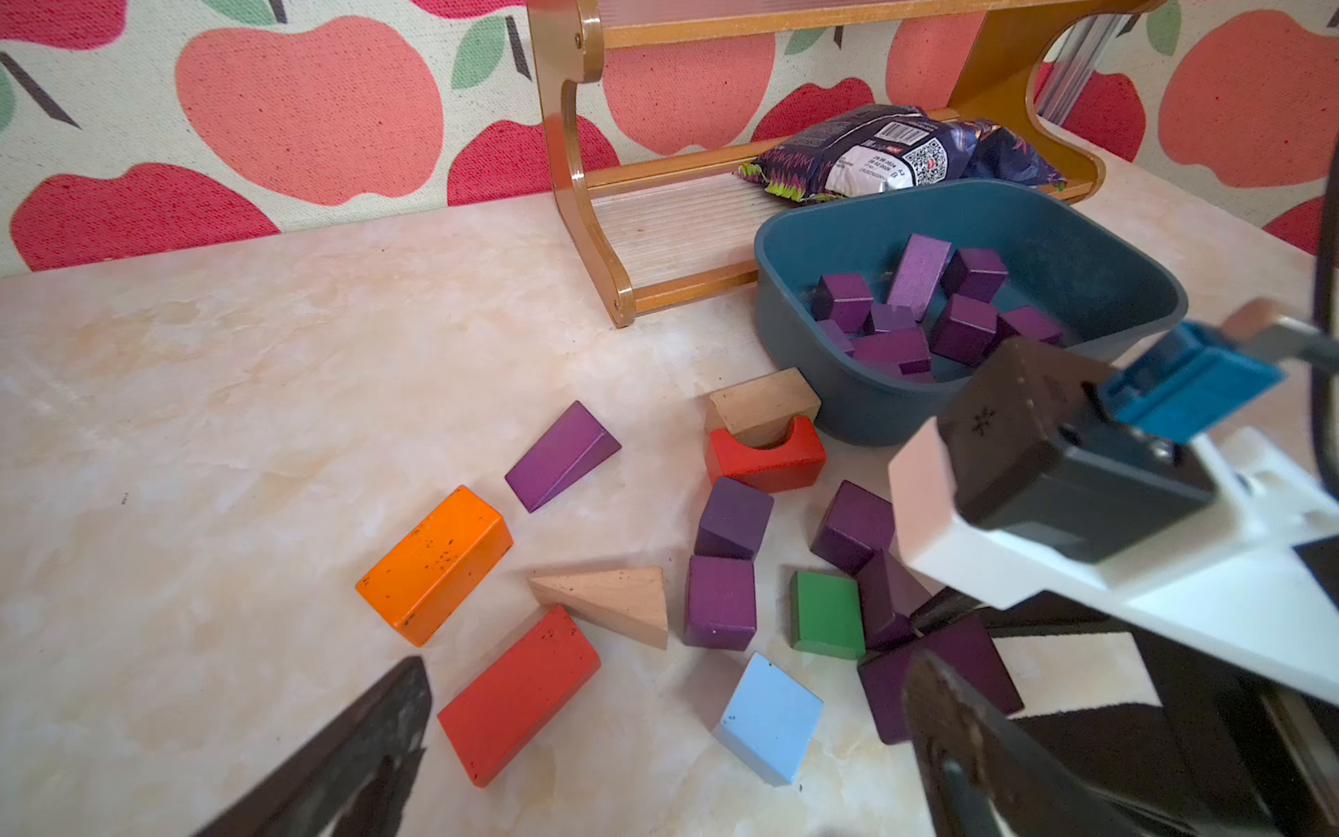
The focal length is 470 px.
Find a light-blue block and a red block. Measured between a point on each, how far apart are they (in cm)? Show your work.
Light-blue block: at (764, 730), depth ≈ 17.2 cm
Red block: at (504, 707), depth ≈ 18.8 cm
Offset in the image plane ≈ 10.1 cm
Depth offset = 18.8 - 17.2 = 1.6 cm
Straight-line distance = sqrt(offset in the image plane^2 + depth offset^2) = sqrt(10.1^2 + 1.6^2) = 10.2 cm
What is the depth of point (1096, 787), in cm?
10.9
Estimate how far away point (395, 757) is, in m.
0.09
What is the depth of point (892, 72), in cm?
51.5
